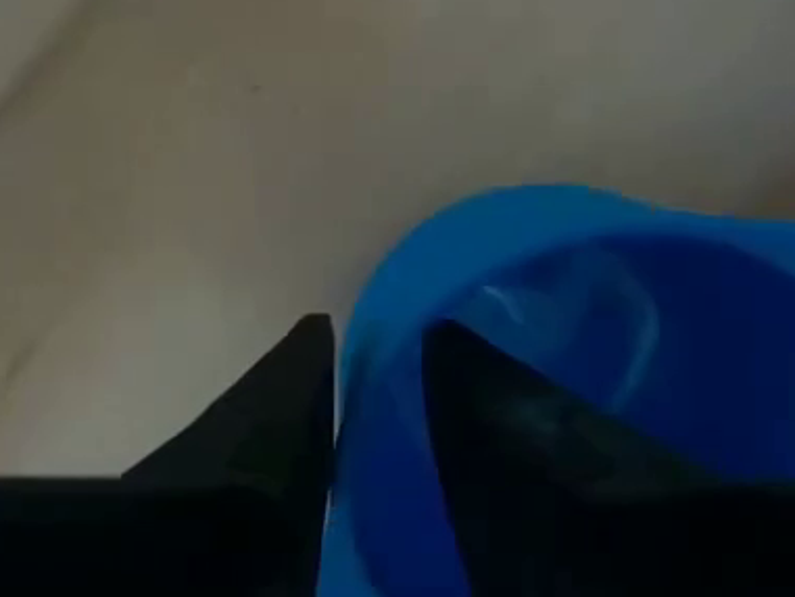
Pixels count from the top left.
<question>Along the approach axis only, how far from the fingertips to the blue cup @ column 635, row 353? Tell me briefly.</question>
<answer>2.4 cm forward.</answer>
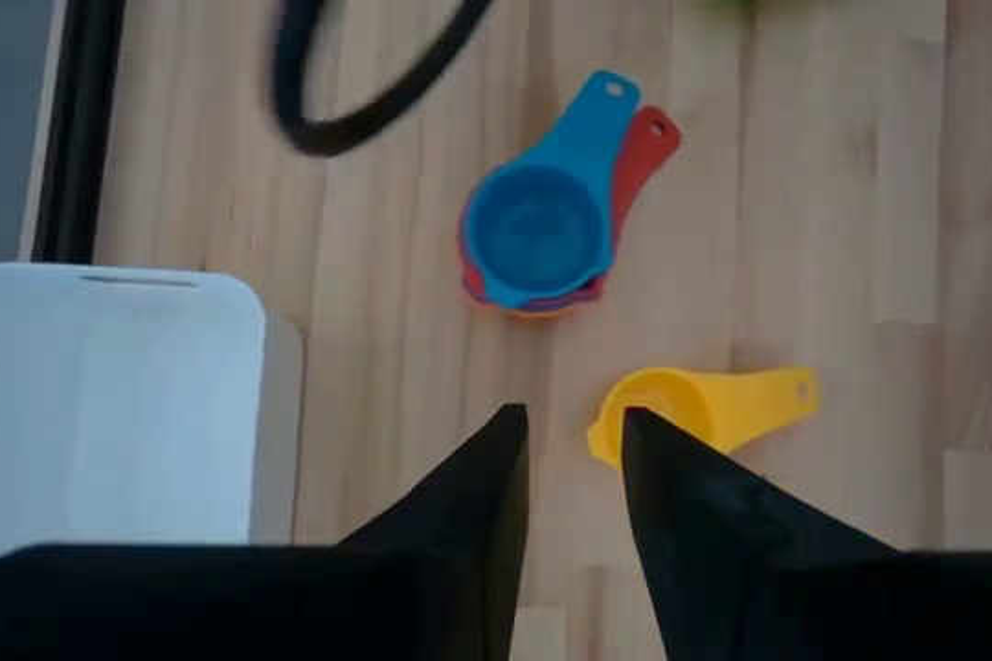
<question>Along the approach axis only, how far from the fingertips to the white basket @ column 116, row 423? Tell me briefly.</question>
<answer>20.1 cm forward.</answer>
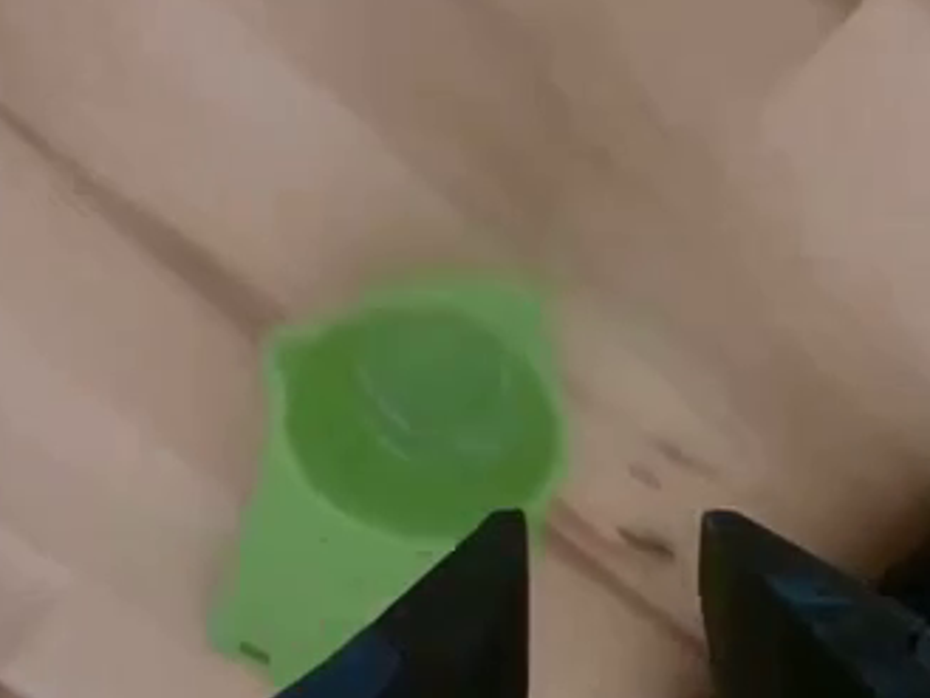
<question>Along the approach axis only, how far from the fingertips to the green cup @ column 411, row 428? Tell me briefly.</question>
<answer>8.4 cm forward.</answer>
